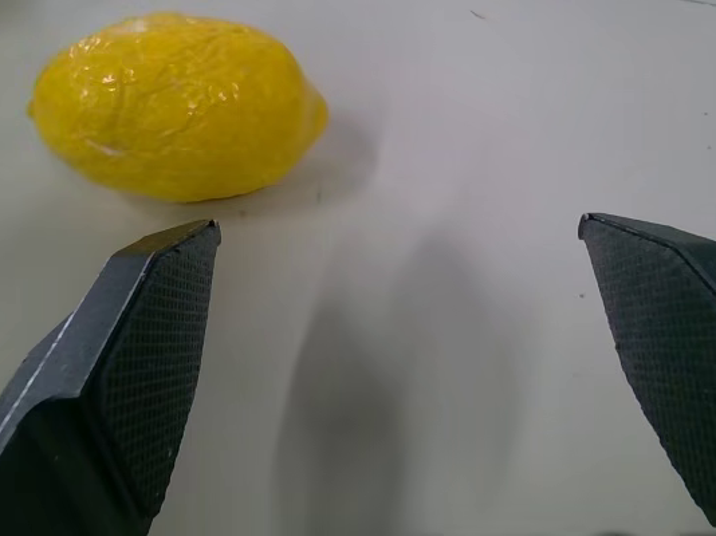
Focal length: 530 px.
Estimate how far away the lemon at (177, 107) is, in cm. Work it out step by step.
True size ~ 7.8 cm
Endpoints: (33, 85), (324, 130)
Size in pixels = sqrt((324 - 33)**2 + (130 - 85)**2) = 294 px
Distance from the camera = focal length * true size / size in pixels = 530 * 7.8 / 294 = 14.1 cm
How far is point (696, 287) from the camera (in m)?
0.07
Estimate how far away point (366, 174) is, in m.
0.17
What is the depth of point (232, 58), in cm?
13.5
